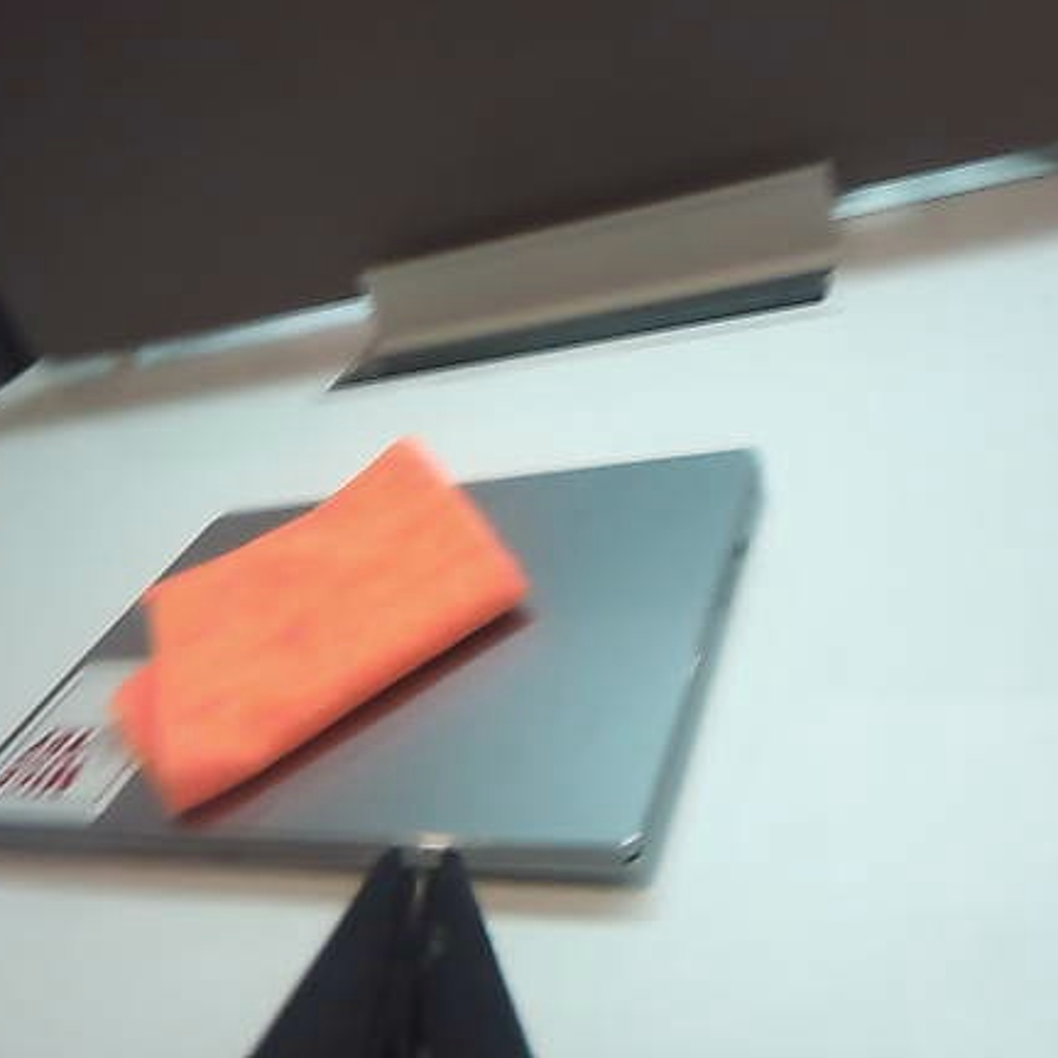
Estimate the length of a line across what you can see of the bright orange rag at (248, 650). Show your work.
Physical span ≈ 17.8 cm
Opposite edges: (123, 733), (473, 504)
Span in the image = √((473 − 123)² + (733 − 504)²) = 418 px
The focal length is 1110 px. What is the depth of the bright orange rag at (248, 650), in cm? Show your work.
Depth = focal length × physical span / span in the image = 1110 × 17.8 / 418 = 47.3 cm
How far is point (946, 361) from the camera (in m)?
0.561
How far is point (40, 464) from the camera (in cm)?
92.6
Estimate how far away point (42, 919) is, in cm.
42.9
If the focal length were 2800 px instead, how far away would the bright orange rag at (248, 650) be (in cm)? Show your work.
Depth = focal length × physical span / span in the image = 2800 × 17.8 / 418 = 119.2 cm
